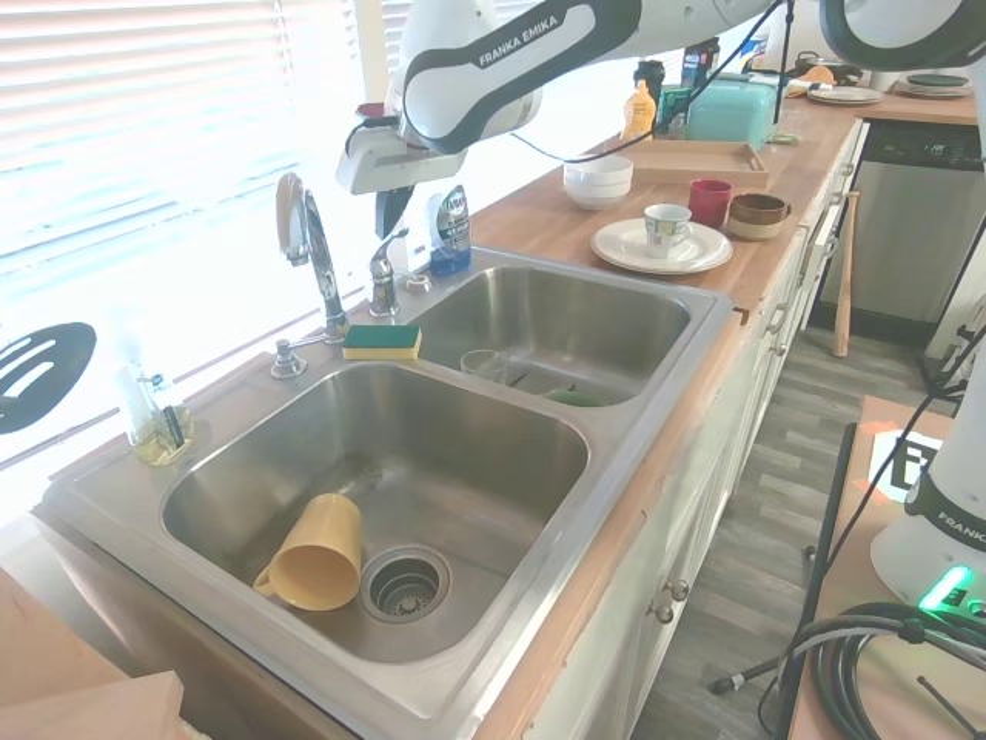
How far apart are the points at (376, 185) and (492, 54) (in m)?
0.267
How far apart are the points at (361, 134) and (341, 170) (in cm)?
5.3
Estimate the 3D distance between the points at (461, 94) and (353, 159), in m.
0.196
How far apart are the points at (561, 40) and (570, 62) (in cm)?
1.9
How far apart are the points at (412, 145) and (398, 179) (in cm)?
5.3
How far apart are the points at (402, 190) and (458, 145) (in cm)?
22.7
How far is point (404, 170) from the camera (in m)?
0.798
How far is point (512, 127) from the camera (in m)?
0.685
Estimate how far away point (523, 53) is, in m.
0.556
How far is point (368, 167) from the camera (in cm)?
74.8
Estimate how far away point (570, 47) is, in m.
0.539
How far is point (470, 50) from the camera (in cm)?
57.6
